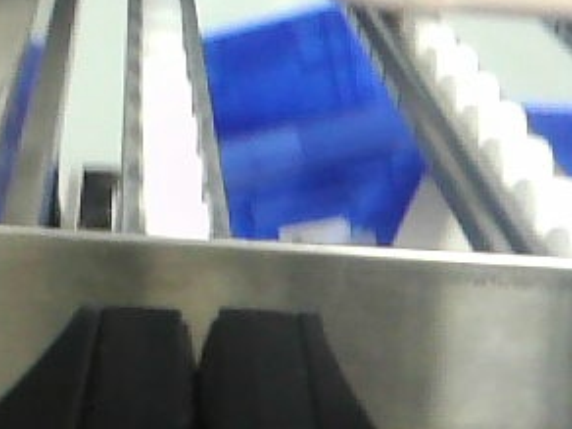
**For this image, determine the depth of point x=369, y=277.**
Estimated at 309 mm.

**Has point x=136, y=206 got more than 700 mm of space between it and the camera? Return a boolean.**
False

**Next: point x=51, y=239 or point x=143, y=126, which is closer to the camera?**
I'd say point x=51, y=239.

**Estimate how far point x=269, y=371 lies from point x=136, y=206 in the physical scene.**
Around 188 mm, point to point.

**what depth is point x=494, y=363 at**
It's 293 mm away.

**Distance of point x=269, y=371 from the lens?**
About 98 mm from the camera.

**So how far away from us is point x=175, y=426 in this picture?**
Somewhere near 88 mm.

